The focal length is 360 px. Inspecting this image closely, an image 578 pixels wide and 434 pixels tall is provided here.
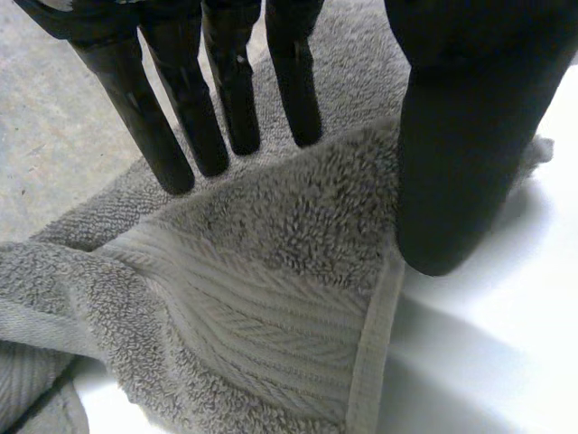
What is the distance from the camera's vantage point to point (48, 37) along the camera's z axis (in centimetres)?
54.6

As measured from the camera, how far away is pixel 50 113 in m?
0.56

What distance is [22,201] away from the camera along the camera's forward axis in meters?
0.56

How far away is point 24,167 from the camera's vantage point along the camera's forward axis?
0.56 m

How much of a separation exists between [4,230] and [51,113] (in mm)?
199

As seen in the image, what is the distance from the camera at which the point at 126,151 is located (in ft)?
2.06

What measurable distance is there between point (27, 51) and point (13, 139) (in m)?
0.14

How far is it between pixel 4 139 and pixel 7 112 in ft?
0.14

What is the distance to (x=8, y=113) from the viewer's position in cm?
53.4

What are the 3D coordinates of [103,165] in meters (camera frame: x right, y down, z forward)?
(-0.324, -0.096, 0.613)

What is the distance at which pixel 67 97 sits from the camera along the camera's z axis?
570 mm

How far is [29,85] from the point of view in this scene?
0.54 meters

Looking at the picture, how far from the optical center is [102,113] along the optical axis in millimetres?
600

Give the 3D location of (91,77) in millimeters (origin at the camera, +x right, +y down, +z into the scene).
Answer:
(-329, -237, 583)

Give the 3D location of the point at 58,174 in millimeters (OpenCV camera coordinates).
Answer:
(-382, -76, 580)
